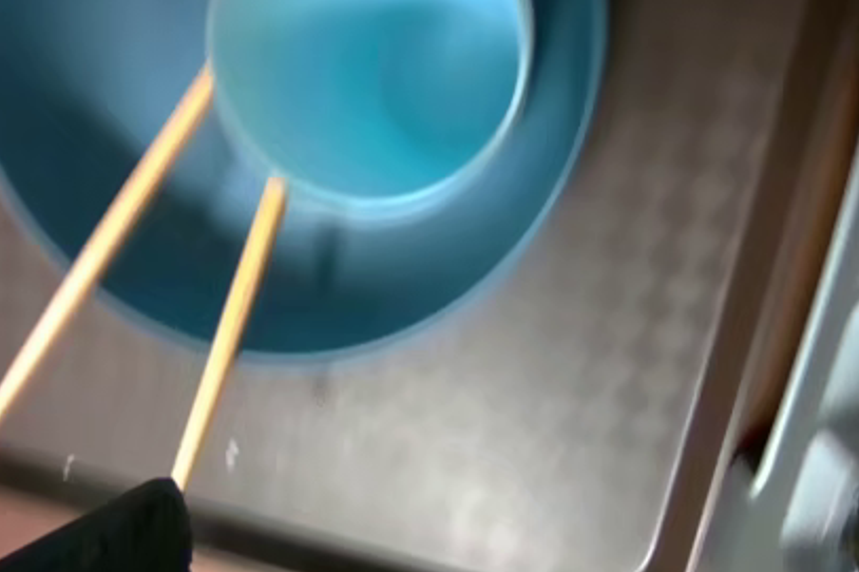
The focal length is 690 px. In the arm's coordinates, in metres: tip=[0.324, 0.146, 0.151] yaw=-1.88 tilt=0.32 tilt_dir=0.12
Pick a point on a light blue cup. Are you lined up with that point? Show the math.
Light blue cup: pixel (370, 5)
Going straight down, the gripper lands at: (568, 320)
Error right in the picture ≈ -0.065 m
Error up in the picture ≈ 0.105 m
Picture right, in the arm's axes = (cos(yaw), sin(yaw)) = (cos(-1.88), sin(-1.88)) = (-0.304, -0.953)
Picture up, in the arm's axes = (-sin(yaw), cos(yaw)) = (0.953, -0.304)
Move = error right × picture right + error up × picture up = -0.065 × (-0.304, -0.953) + 0.105 × (0.953, -0.304) = (0.120, 0.030) m
New position = tip + move = (0.324, 0.146) + (0.120, 0.030) = (0.444, 0.176) m
Distance to move = √(0.120² + 0.030²) = 0.124 m
Lined up (within 0.02 m)? 0.124 ≥ 0.02, so no
